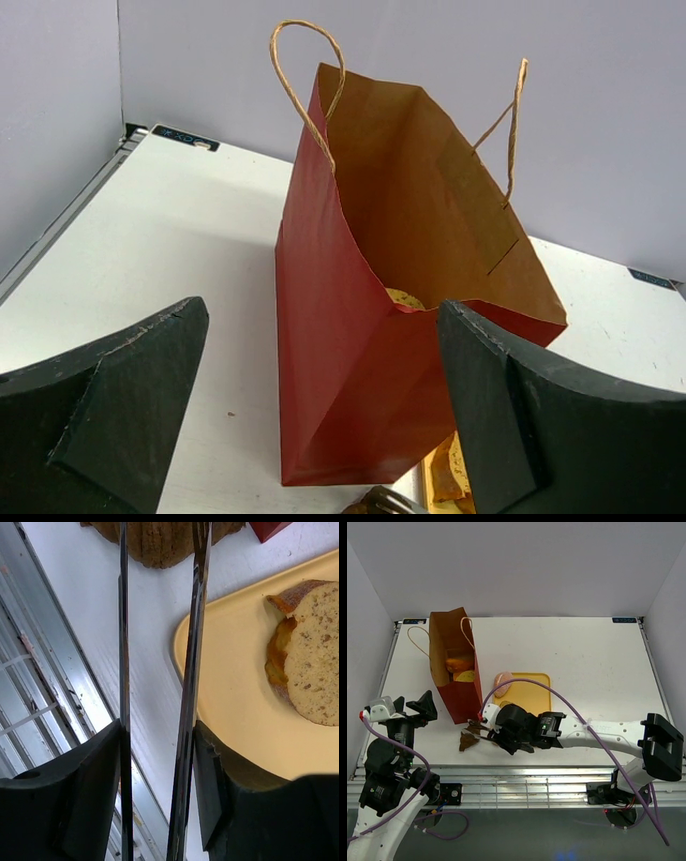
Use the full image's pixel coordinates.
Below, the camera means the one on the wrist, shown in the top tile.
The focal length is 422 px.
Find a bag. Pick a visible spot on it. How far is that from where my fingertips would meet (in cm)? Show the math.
Where the fingertips would meet: at (319, 308), depth ≈ 14.9 cm
Bag: at (366, 366), depth ≈ 24.8 cm
Ahead = object depth − fingertip depth = 24.8 − 14.9 = 9.9 cm
Right of the fingertips ≈ 2.4 cm
Down from the fingertips ≈ 4.5 cm
Distance = √(ahead² + right² + down²) = √(9.9² + 2.4² + 4.5²) = 11.1 cm
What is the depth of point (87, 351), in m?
0.093
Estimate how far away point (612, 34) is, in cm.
59.3
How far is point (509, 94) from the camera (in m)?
0.647
